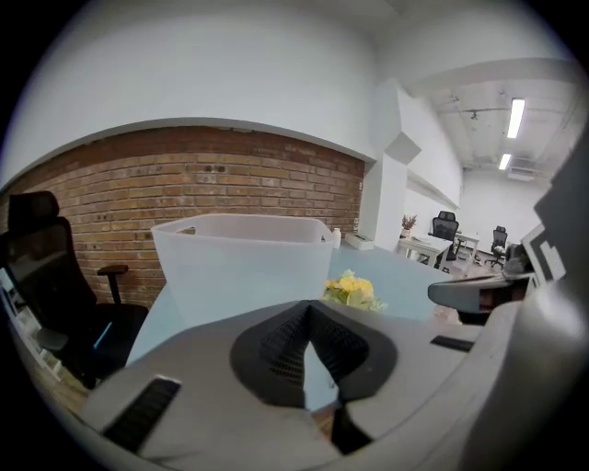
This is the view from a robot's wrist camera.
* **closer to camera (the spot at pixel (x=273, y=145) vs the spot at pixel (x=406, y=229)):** the spot at pixel (x=273, y=145)
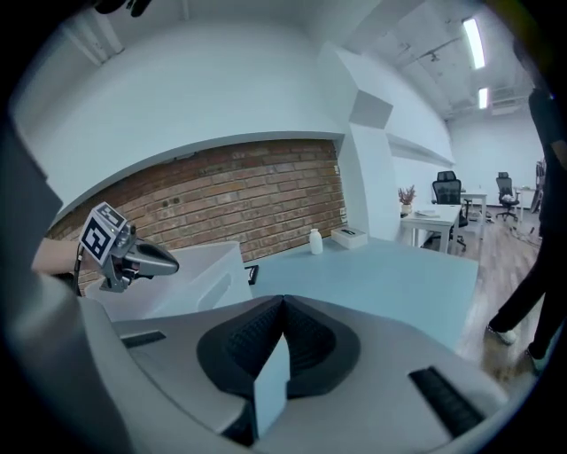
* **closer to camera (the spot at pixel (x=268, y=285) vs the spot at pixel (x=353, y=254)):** the spot at pixel (x=268, y=285)
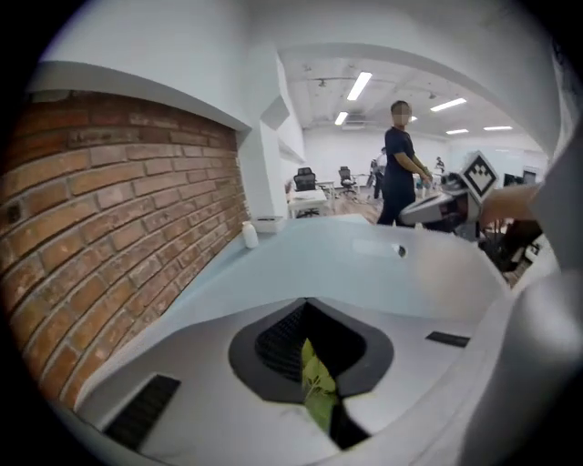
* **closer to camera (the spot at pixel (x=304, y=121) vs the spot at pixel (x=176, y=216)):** the spot at pixel (x=176, y=216)
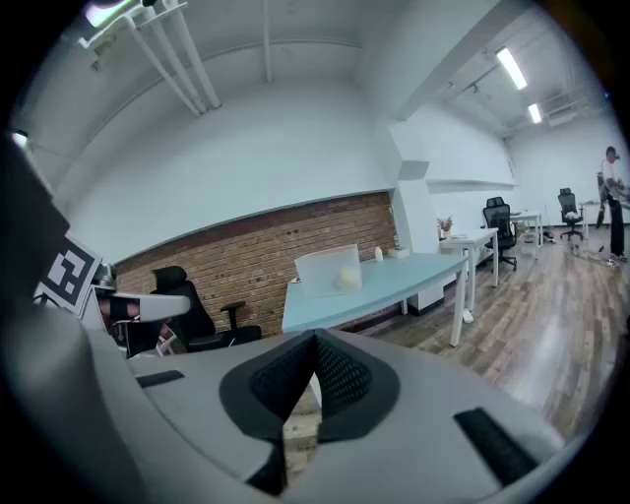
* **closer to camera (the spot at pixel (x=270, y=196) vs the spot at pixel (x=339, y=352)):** the spot at pixel (x=339, y=352)
